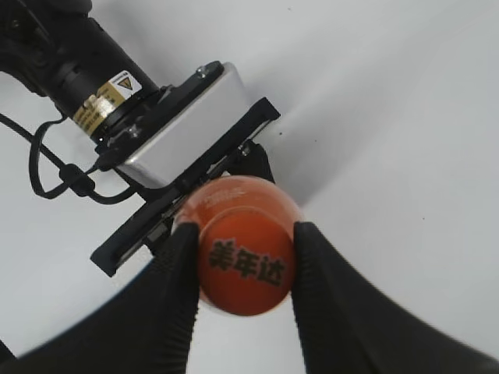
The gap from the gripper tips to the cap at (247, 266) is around 1.4 cm.
